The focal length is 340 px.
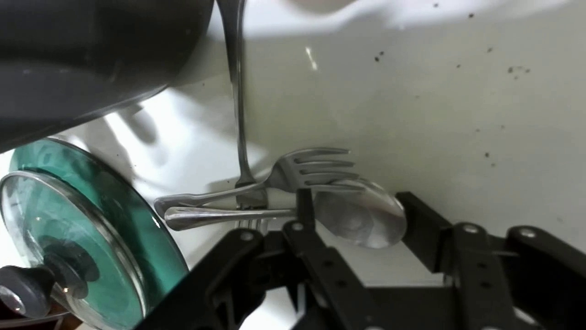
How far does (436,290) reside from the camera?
0.309 feet

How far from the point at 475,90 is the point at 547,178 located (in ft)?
0.153

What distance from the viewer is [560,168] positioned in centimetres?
13.3

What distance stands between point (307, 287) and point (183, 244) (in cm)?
20.0

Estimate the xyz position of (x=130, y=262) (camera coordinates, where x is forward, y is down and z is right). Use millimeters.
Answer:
(277, 78, -136)

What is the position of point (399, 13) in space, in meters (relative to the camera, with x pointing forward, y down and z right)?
(0.134, -0.061, 0.042)

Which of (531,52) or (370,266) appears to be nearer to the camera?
(531,52)

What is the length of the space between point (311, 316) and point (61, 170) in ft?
0.912

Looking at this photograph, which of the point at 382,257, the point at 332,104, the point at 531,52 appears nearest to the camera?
the point at 531,52

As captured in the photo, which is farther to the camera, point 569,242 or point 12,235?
point 12,235

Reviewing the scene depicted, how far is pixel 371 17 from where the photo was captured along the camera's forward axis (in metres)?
0.139

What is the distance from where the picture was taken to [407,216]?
15.7 cm

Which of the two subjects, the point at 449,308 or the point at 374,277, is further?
the point at 374,277

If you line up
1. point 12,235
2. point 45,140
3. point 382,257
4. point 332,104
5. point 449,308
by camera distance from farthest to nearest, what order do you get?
point 12,235, point 45,140, point 382,257, point 332,104, point 449,308

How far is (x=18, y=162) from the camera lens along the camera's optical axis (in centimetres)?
30.6

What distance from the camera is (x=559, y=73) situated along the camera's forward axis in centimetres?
12.0

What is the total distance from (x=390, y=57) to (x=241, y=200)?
124mm

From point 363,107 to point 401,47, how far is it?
0.030 meters

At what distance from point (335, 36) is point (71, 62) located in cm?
10.2

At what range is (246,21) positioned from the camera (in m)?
0.164

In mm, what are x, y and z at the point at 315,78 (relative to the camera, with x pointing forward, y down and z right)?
(162, -43, 10)

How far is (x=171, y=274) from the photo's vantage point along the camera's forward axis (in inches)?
11.13

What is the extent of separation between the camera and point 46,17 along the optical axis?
9.2cm
